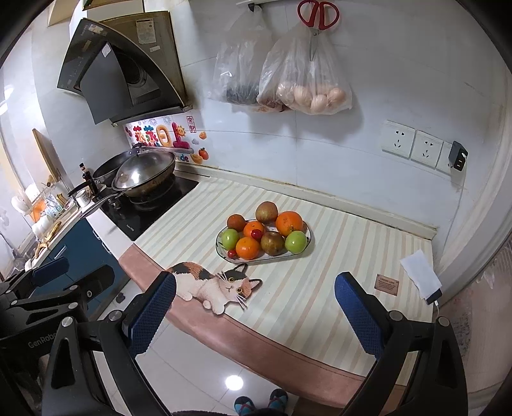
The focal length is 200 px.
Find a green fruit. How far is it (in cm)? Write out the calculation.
Position in the image: (296, 243)
Opposite edges: (290, 251), (302, 232)
Apparent span = sqrt((302 - 290)**2 + (251 - 232)**2) = 22 px
Physical span ~ 6.0 cm
Depth = focal length * physical span / apparent span = 200 * 6.0 / 22 = 54.5 cm
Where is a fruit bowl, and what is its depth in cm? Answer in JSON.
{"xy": [283, 254], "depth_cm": 53.3}
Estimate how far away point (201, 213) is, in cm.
72.6
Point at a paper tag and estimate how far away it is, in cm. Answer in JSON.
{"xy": [388, 285], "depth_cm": 42.3}
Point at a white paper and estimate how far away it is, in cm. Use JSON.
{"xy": [416, 266], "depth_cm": 42.4}
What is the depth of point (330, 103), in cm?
38.2
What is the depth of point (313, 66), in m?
0.345
